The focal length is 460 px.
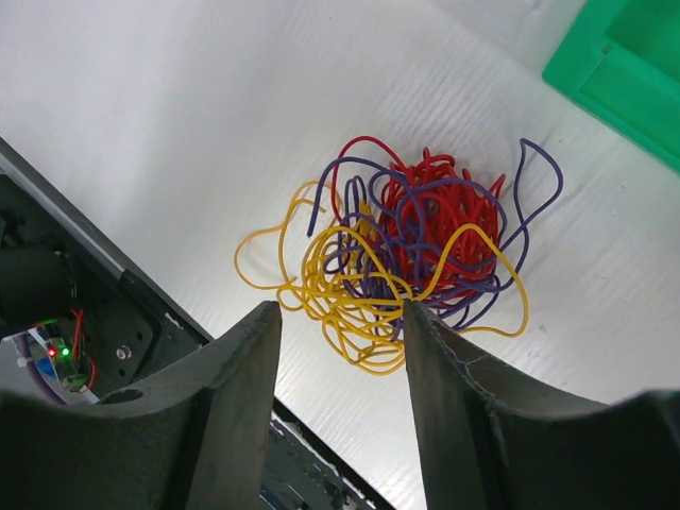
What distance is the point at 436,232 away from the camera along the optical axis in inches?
7.83

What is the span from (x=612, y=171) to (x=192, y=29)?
0.808 ft

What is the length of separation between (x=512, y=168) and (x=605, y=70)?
64 mm

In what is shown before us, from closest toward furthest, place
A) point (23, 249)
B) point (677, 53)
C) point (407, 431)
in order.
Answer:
point (677, 53) < point (407, 431) < point (23, 249)

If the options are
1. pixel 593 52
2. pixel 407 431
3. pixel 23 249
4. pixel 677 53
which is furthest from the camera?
pixel 23 249

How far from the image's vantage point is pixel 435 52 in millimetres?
226

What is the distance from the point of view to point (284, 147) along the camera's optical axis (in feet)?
0.884

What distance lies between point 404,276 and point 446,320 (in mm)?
59

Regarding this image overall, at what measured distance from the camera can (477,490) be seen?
0.220 feet

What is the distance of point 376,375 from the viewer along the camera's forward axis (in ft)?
0.899

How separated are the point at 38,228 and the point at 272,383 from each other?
12.57 inches

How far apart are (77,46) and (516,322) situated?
1.111 feet

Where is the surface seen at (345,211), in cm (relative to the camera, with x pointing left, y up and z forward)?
(-0.3, 2.3, 24.8)

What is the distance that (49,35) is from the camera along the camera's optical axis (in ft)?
1.073

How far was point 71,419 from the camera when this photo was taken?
42 millimetres

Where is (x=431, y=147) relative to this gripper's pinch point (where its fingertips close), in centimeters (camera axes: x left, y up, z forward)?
(-4.7, 7.3, 8.6)

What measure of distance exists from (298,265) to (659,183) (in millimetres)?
189

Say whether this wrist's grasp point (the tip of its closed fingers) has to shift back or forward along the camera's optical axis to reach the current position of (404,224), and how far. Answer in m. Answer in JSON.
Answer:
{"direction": "forward", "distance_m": 0.050}

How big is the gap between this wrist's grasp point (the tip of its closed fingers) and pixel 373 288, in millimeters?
61

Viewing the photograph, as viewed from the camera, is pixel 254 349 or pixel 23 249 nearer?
pixel 254 349

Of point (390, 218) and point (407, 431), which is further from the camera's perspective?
point (407, 431)

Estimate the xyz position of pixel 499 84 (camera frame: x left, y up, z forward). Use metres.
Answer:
(-0.076, 0.081, 0.217)

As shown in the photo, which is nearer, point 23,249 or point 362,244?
point 362,244

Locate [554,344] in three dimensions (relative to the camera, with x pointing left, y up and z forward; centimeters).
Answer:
(-10.8, -4.5, 23.0)

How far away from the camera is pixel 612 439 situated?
3.9cm

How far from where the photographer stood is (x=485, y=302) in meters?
0.240

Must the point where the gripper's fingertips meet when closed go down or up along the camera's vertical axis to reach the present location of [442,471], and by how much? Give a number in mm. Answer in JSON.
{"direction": "down", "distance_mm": 26}
